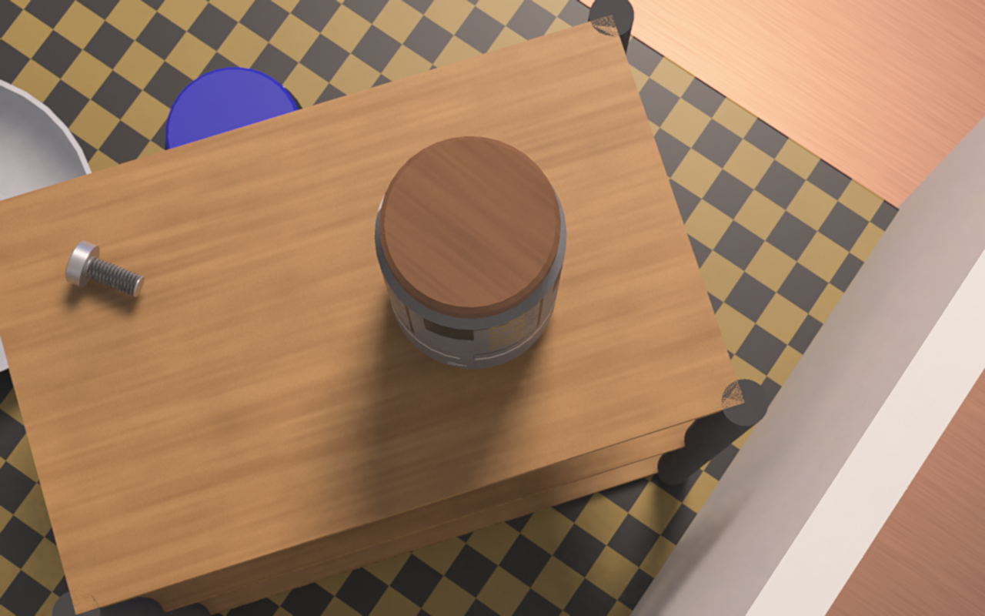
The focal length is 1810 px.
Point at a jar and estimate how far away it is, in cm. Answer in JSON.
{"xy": [471, 251], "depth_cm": 65.4}
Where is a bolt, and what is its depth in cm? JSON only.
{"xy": [100, 270], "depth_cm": 76.9}
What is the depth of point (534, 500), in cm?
106.9
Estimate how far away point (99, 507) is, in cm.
76.5
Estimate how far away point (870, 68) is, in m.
2.040
